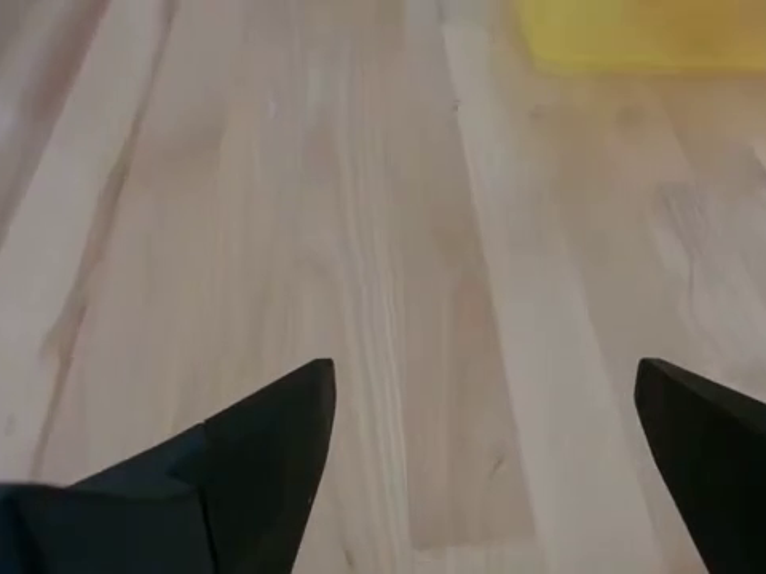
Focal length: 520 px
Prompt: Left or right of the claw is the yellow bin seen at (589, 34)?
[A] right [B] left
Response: A

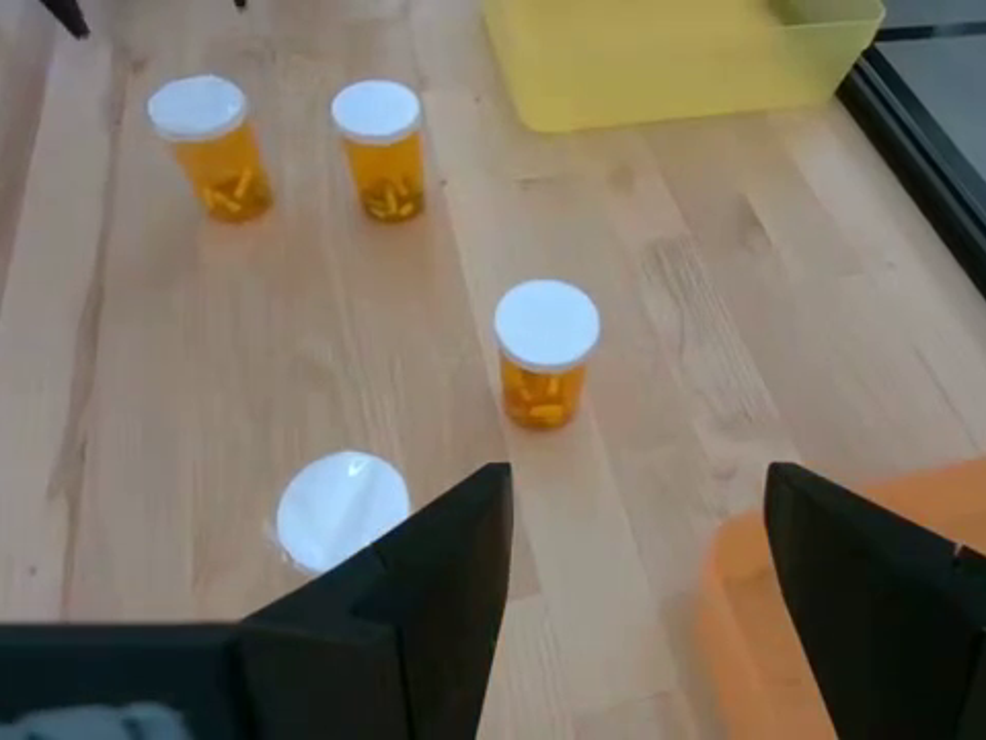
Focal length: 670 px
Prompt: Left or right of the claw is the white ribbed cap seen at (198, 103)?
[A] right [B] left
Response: B

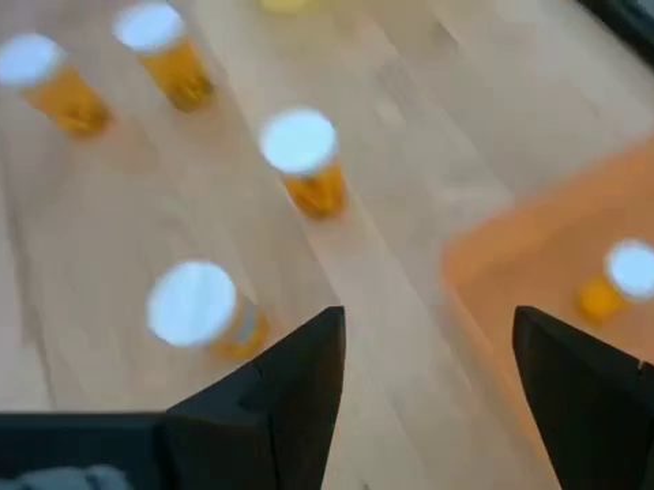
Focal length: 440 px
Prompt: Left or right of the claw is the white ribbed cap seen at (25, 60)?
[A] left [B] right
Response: A

